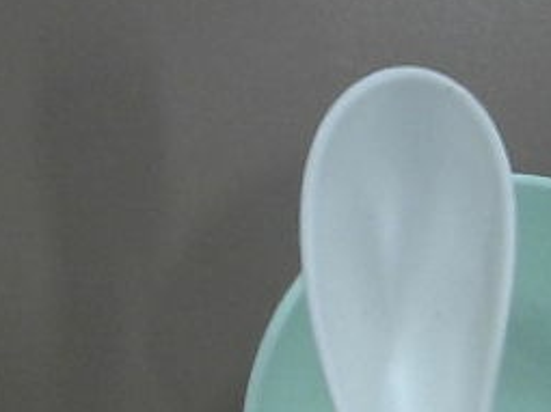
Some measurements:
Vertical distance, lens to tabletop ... 29 cm
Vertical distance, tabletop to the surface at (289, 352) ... 5 cm
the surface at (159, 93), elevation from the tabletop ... 0 cm
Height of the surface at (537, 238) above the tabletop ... 4 cm
